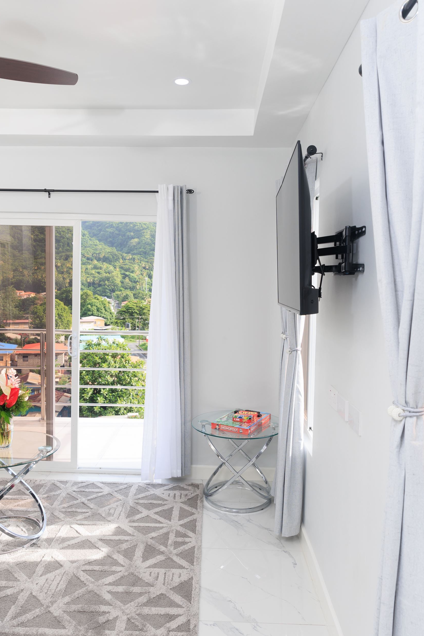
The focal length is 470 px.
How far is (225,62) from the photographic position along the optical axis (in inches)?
104

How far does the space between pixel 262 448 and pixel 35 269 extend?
228 cm

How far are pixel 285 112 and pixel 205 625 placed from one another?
278 cm

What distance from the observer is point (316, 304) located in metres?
1.95

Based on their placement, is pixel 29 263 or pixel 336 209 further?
pixel 29 263

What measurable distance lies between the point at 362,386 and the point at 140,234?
258 cm

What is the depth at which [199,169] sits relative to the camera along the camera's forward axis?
144 inches

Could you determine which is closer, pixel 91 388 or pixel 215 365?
pixel 215 365

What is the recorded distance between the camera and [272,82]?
2442 mm

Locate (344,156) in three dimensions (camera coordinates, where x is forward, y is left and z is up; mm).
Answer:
(2052, -578, 707)

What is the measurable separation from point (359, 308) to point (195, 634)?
156 centimetres

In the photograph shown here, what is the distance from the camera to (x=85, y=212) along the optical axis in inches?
145

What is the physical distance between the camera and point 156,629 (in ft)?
6.80

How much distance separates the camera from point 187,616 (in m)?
2.16

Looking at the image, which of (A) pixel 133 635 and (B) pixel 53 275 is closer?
(A) pixel 133 635

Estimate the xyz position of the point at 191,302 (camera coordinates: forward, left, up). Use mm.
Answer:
(3701, 167, 121)

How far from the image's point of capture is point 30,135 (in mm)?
3391

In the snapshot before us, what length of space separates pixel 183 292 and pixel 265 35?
71.3 inches

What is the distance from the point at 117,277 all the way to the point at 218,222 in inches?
39.9

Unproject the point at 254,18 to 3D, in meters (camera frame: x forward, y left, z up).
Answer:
(2.21, -0.20, 1.42)

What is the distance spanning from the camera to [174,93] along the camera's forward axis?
3.07 meters

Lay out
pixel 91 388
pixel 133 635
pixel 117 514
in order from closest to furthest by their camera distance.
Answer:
pixel 133 635, pixel 117 514, pixel 91 388

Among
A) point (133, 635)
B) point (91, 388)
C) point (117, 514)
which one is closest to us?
point (133, 635)
